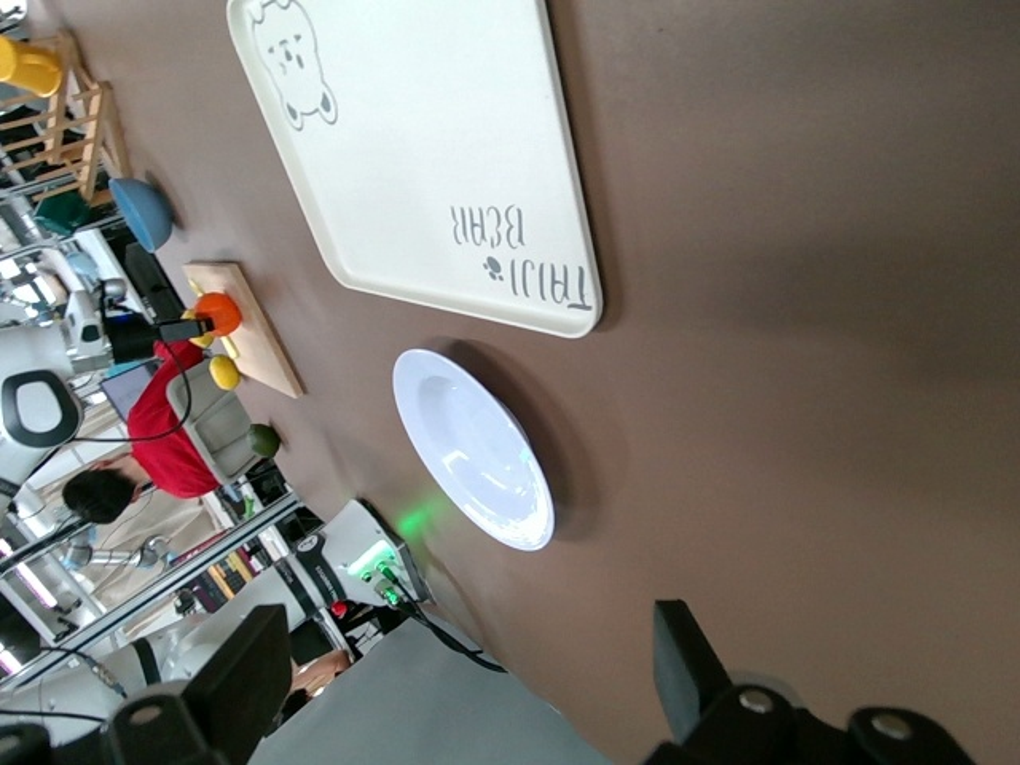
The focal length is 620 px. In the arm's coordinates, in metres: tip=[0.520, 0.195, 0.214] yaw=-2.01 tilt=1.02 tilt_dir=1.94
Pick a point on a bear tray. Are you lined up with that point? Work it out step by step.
Bear tray: at (413, 145)
Where the gripper would land, going straight down: (847, 288)
Error right in the image ≈ -0.309 m
Error up in the image ≈ -0.030 m, ignoring height (the point only appears above the landing spot because of the viewpoint)
Image right, in the arm's axes = (cos(yaw), sin(yaw)) = (cos(-2.01), sin(-2.01)) = (-0.425, -0.905)
Image up, in the arm's axes = (-sin(yaw), cos(yaw)) = (0.905, -0.425)
Move = error right · image right + error up · image up = -0.309 · (-0.425, -0.905) + (-0.030) · (0.905, -0.425) = (0.104, 0.292) m
New position = tip + move = (0.520, 0.195) + (0.104, 0.292) = (0.624, 0.487) m
Length of the move = √(0.104² + 0.292²) = 0.310 m
Lined up (within 0.02 m)? 0.310 ≥ 0.02, so no
